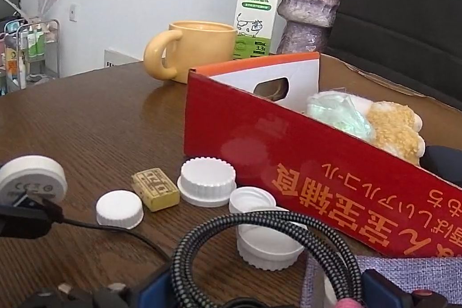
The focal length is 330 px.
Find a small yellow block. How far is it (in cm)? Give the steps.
Pixel: (154, 189)
Edge pixels: (141, 199), (170, 179)
Apparent span = sqrt((170 - 141)^2 + (199 - 179)^2) = 35 px
Real span ≈ 2.3 cm
Distance = focal length * real span / apparent span = 330 * 2.3 / 35 = 21.7 cm
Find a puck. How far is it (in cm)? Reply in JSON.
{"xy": [30, 179], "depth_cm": 12.3}
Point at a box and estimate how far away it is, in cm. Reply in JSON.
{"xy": [315, 185], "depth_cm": 20.4}
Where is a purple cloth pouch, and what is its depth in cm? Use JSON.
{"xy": [450, 275], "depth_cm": 16.2}
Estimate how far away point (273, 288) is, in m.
0.172
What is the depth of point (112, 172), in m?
0.227
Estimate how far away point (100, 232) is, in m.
0.178
